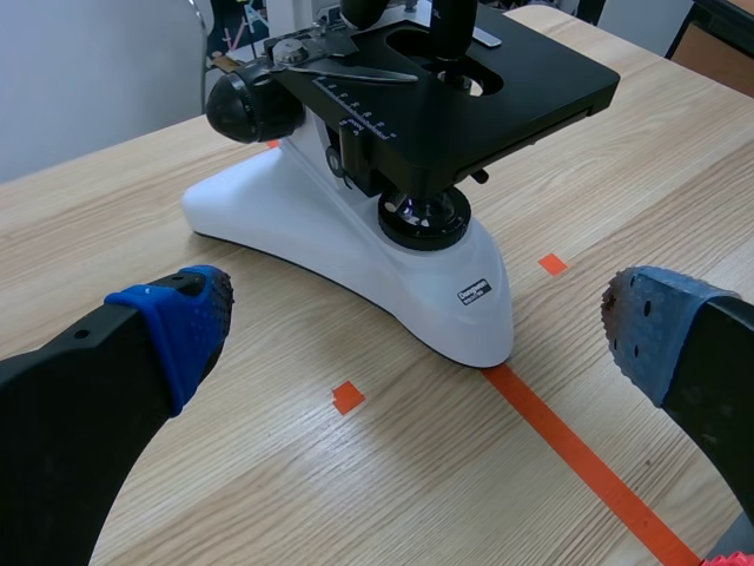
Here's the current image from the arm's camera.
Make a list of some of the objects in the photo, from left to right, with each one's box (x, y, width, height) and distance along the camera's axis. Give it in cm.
1. white and black microscope: [183, 0, 437, 368]; 21.9 cm
2. orange tape strip: [333, 381, 32, 34]; 32.4 cm
3. orange tape strip: [483, 364, 218, 202]; 27.1 cm
4. orange tape strip: [538, 254, 30, 22]; 40.6 cm

